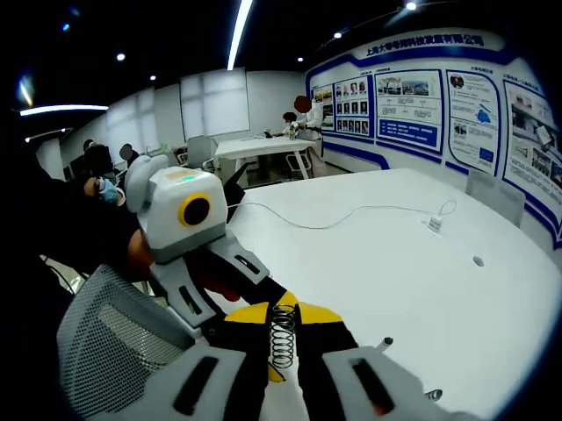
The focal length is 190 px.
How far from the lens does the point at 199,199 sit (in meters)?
0.121

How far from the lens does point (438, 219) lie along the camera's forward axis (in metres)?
0.363

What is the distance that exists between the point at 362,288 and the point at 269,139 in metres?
3.057

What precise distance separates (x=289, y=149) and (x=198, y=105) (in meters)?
3.000

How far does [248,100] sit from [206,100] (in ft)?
3.228

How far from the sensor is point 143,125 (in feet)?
10.037

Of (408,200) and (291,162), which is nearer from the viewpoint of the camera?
(408,200)

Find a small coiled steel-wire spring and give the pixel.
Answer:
(281, 331)

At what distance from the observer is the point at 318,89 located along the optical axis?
349.4 cm

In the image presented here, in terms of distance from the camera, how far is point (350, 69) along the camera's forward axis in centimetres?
235.4

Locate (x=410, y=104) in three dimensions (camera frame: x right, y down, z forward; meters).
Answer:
(1.620, -1.446, 1.650)

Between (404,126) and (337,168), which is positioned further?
(337,168)

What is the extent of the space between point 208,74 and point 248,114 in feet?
4.876

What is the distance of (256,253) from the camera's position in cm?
37.4

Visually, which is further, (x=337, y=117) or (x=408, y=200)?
(x=337, y=117)

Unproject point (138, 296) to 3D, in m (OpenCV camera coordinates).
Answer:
(-0.187, 0.103, 0.164)

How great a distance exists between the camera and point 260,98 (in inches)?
147.95

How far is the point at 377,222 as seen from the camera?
17.68 inches
